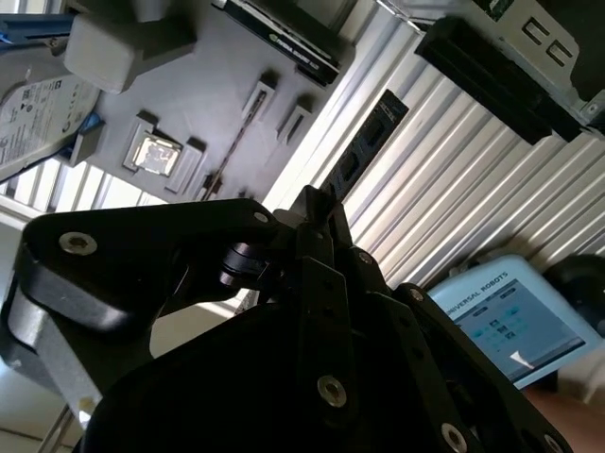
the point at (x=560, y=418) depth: 61cm
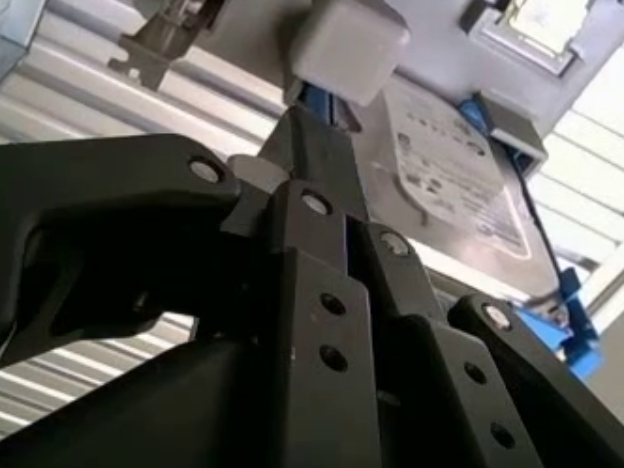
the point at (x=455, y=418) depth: 9cm
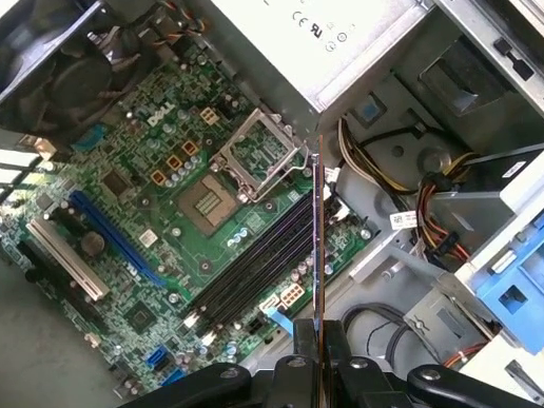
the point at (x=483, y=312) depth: 21cm
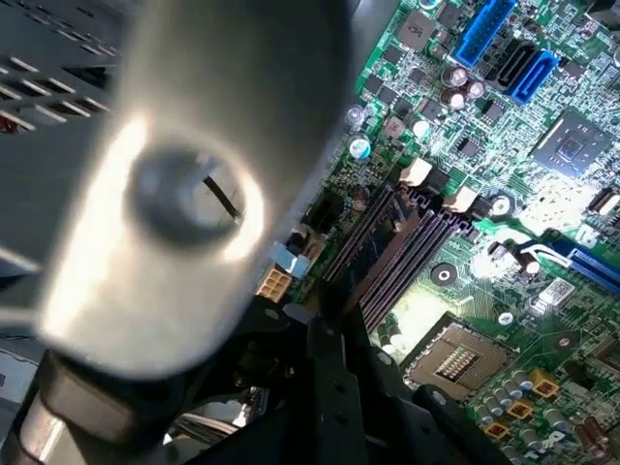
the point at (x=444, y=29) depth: 13cm
